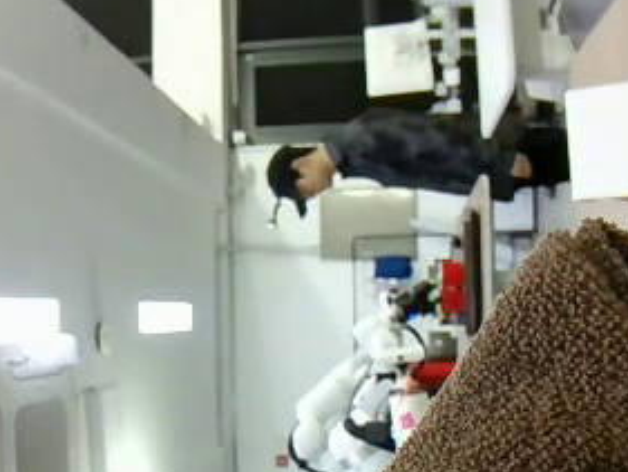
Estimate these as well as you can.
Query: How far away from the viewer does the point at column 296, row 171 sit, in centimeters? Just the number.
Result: 282.5
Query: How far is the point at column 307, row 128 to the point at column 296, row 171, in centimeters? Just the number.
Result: 398.2
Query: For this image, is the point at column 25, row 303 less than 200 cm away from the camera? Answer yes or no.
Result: No
